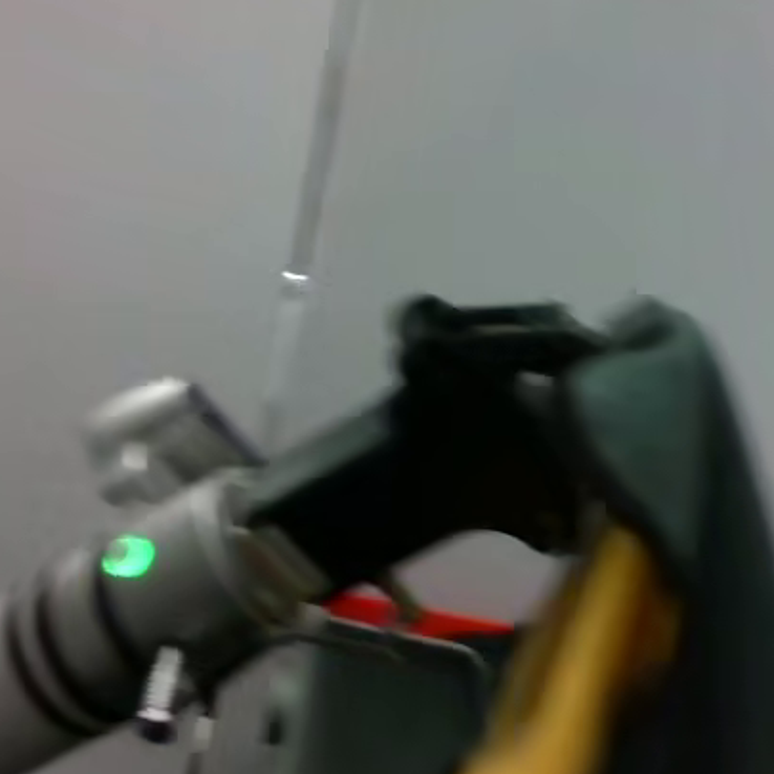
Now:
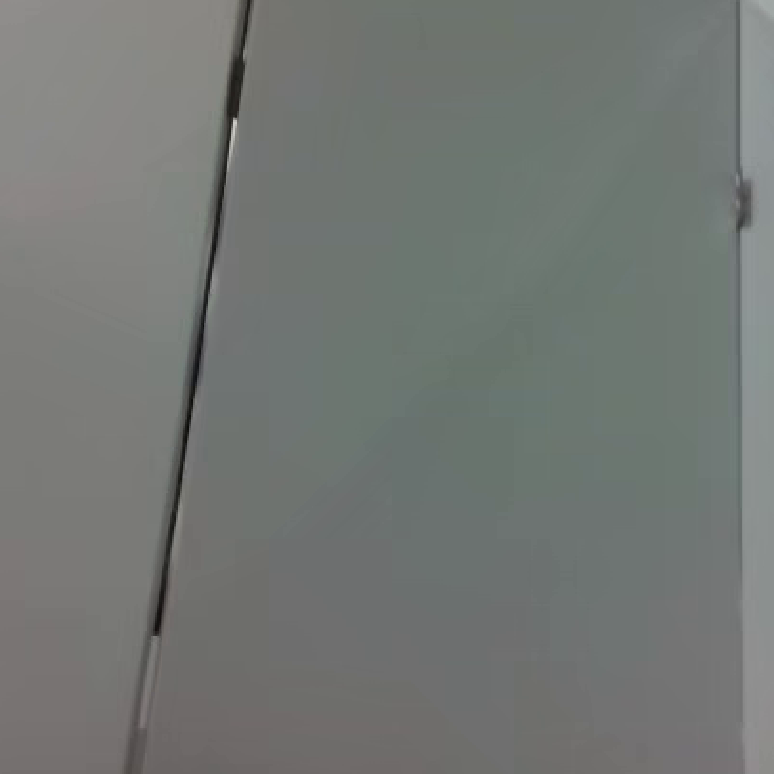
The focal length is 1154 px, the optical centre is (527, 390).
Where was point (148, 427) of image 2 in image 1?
[293, 15]
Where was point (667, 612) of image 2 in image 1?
[741, 270]
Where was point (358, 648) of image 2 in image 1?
[467, 253]
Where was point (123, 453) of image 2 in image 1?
[270, 36]
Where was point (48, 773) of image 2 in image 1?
[195, 311]
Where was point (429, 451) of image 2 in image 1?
[546, 85]
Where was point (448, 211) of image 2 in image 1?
out of view
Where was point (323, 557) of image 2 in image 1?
[443, 166]
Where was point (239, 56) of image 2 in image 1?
out of view
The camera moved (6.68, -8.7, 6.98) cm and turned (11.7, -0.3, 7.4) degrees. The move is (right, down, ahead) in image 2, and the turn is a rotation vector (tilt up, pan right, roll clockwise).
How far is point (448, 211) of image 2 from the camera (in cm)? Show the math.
Same point in image 1: out of view, so can't triangulate
Estimated depth ≈ 84.7 cm
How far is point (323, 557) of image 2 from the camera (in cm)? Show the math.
Same point in image 1: (443, 166)
Lens distortion: small
Corrected for the turn = (443, 166) rotated by (-11.7, 0.3, -7.4) degrees = (438, 416)
Shift in y = 416 − 557 = -141 px
Pixels from centre = 416 − 390 = 26 px
Depth = (focal length × move down − pixels from centre × move ahead) ÷ shift = (1154 × (-8.7) − 26 × 6.98) ÷ (-141) = (-10039.8 − 181.48) ÷ (-141) = -10221.28 ÷ (-141) = 72.5 cm
